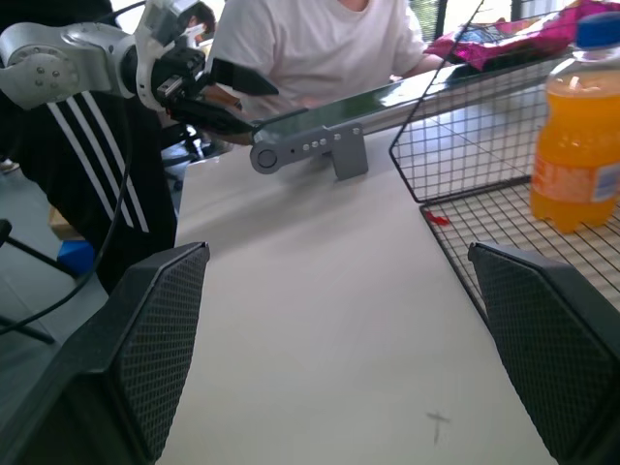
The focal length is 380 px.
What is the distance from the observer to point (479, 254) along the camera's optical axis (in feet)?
0.313

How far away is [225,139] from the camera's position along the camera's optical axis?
1.227ft

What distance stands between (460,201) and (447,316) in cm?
15.5

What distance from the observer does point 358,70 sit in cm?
88.1

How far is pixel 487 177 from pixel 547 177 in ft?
0.350

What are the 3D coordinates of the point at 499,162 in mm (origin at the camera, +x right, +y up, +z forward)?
(218, 76, 428)

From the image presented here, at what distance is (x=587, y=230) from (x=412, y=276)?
14.8 centimetres

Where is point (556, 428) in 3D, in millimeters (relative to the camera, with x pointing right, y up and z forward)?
(45, -36, 68)

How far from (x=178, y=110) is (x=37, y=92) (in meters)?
0.136

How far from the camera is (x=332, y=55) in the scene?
866 mm

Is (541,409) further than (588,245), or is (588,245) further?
(588,245)

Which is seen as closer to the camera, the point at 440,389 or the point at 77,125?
the point at 440,389

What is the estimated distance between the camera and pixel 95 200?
0.759 m

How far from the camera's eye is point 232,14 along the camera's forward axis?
0.785m

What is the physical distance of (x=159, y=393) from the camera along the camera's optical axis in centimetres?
6.9

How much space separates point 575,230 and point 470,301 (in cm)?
11.8

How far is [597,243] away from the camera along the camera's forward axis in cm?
29.6

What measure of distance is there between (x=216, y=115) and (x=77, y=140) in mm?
481

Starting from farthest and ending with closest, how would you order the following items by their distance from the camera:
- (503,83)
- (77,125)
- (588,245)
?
(77,125)
(503,83)
(588,245)

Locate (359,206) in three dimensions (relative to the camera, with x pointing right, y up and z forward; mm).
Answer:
(59, 25, 422)

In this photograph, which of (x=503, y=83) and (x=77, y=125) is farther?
(x=77, y=125)

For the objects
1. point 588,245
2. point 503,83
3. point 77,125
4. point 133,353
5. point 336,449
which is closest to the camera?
point 133,353

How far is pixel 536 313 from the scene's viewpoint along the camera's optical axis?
73mm
